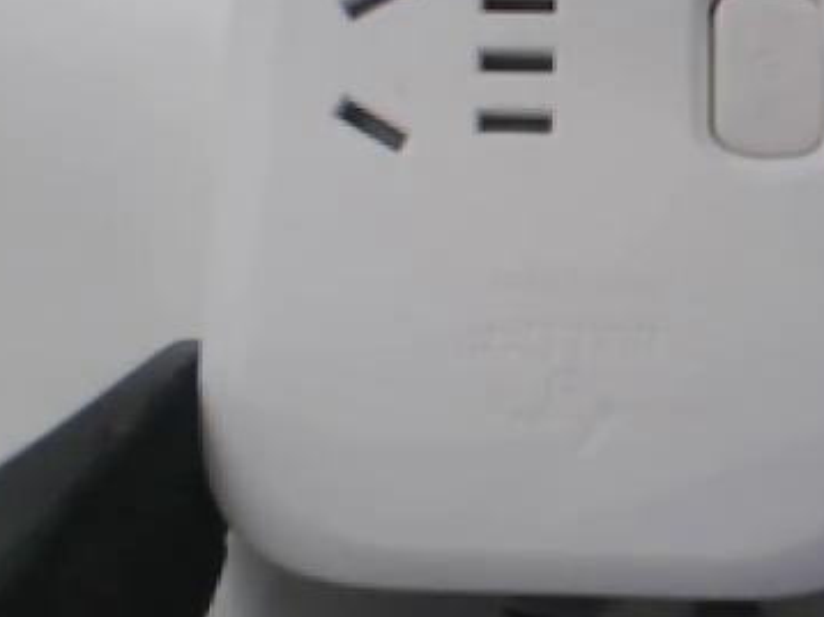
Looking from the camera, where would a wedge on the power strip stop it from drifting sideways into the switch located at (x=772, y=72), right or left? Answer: right
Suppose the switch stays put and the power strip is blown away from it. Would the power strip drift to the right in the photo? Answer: no
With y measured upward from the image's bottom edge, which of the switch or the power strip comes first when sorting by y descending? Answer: the switch
